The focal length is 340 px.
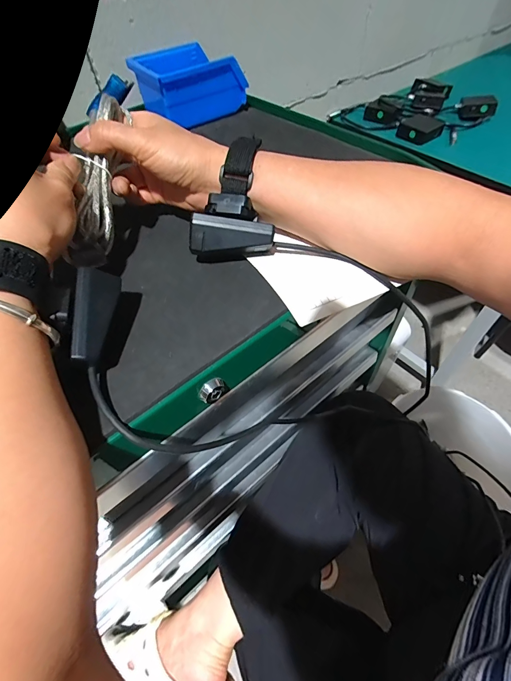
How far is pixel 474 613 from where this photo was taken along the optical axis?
0.258 meters

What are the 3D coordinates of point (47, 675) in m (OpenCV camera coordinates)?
(-0.080, 0.129, 0.129)

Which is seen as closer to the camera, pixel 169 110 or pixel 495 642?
pixel 495 642

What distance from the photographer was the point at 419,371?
1134mm

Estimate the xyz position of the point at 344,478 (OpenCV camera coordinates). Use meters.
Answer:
(0.113, 0.176, 0.427)

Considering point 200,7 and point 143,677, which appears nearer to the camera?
point 143,677

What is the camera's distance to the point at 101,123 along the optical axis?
264mm

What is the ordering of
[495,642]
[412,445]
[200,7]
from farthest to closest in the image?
1. [200,7]
2. [412,445]
3. [495,642]

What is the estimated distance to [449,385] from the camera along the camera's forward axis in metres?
1.186

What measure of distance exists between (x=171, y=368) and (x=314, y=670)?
41.1 cm

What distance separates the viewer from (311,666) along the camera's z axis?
1.278 feet

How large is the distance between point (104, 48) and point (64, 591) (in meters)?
0.625

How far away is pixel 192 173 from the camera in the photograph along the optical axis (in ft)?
0.918

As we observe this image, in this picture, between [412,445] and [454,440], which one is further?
[454,440]

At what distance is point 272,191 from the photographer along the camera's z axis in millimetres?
279

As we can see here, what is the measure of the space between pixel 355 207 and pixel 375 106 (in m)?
0.730

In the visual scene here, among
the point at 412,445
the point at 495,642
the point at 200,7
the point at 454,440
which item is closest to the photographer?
the point at 495,642

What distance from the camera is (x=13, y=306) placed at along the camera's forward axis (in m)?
0.185

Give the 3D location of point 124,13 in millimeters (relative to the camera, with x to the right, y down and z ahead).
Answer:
(-181, -452, 464)

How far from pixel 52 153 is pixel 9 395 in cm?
20.9

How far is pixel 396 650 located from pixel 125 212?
53.8cm

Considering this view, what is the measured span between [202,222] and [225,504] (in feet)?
1.404

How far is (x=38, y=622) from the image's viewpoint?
0.446ft
